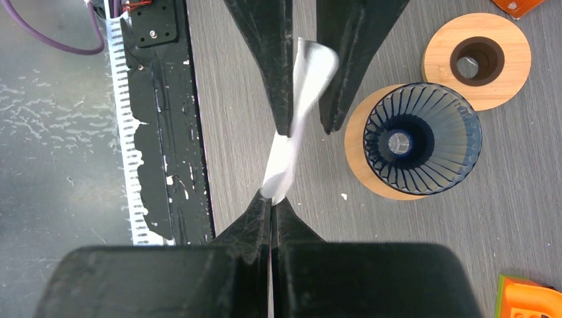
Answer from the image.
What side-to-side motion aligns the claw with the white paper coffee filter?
0.5 cm to the right

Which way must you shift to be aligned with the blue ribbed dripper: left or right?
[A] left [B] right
B

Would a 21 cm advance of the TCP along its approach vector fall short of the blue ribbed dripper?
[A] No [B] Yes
A

